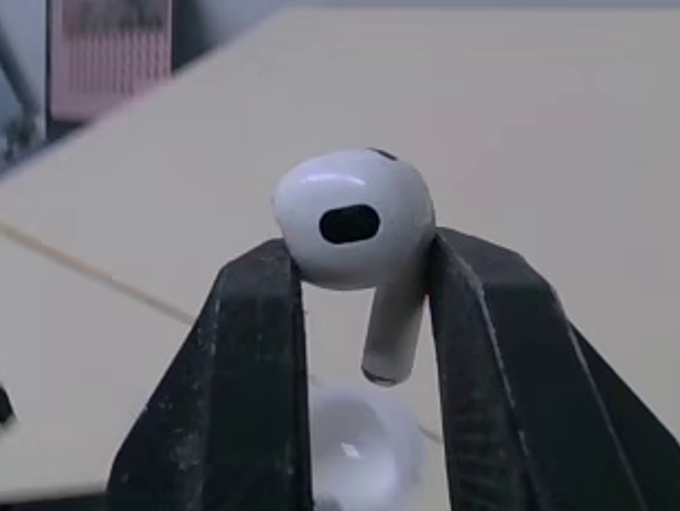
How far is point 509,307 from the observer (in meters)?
0.08

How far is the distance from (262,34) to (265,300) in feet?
2.60

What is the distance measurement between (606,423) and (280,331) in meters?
0.03

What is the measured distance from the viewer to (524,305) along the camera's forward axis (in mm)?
79

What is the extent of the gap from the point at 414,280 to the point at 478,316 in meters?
0.02

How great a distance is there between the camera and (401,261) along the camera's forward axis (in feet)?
0.32

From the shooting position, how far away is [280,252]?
0.10 meters

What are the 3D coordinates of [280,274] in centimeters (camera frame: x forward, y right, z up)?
(8.8, -0.6, -0.2)

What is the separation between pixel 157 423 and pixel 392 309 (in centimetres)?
4.1

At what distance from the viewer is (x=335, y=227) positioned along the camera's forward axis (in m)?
0.10

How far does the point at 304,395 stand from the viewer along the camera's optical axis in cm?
7.1

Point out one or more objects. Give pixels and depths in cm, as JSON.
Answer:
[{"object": "earbud", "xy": [355, 225], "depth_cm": 9.6}]

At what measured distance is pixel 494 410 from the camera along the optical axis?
0.07 m

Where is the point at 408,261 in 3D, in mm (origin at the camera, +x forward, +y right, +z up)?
(98, 8, 0)

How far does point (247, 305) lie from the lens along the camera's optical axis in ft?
0.26
